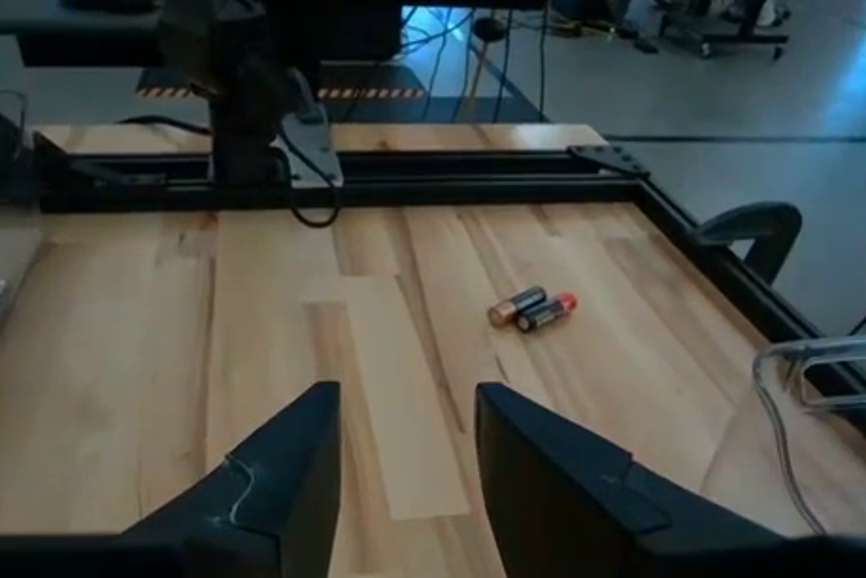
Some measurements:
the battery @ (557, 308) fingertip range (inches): 13.7
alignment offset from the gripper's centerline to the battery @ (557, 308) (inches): right: 5.4; down: 3.9
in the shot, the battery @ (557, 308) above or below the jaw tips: above
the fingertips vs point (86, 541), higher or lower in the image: higher
